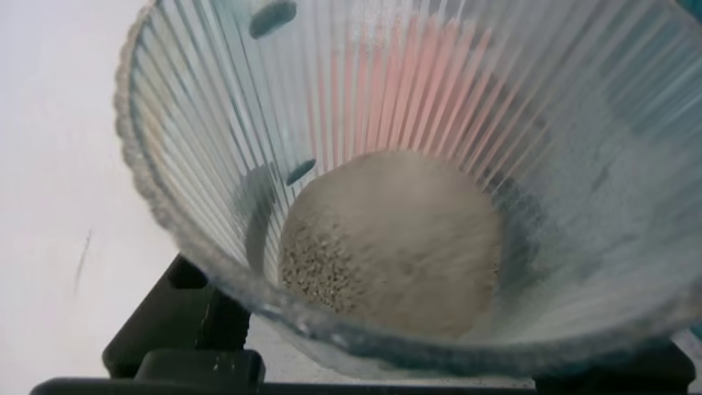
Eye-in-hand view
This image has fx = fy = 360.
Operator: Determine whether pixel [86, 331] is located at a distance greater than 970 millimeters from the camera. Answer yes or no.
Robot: No.
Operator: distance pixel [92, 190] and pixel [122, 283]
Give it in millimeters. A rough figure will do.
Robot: Approx. 112 millimeters.
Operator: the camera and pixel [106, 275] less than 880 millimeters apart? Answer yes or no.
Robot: Yes.
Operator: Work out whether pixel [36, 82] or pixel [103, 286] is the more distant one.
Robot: Pixel [103, 286].
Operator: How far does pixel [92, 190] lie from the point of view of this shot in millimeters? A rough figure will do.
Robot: Approx. 341 millimeters.
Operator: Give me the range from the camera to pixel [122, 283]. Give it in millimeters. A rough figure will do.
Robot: Approx. 387 millimeters.
